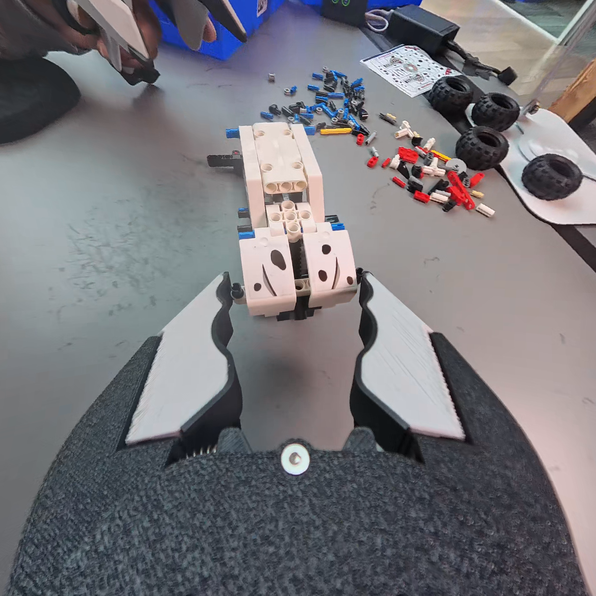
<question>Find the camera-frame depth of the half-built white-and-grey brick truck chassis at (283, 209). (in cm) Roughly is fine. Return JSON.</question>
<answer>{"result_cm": 13}</answer>
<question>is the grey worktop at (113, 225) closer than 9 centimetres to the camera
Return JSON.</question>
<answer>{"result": false}</answer>
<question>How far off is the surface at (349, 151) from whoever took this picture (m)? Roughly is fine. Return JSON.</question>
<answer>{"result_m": 0.29}</answer>
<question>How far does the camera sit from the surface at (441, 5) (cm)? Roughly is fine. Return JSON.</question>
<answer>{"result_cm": 259}</answer>
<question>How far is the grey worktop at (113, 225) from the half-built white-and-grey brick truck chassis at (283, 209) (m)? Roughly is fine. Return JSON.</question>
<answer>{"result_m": 0.17}</answer>
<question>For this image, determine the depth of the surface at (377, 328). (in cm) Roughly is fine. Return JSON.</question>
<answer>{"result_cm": 9}</answer>
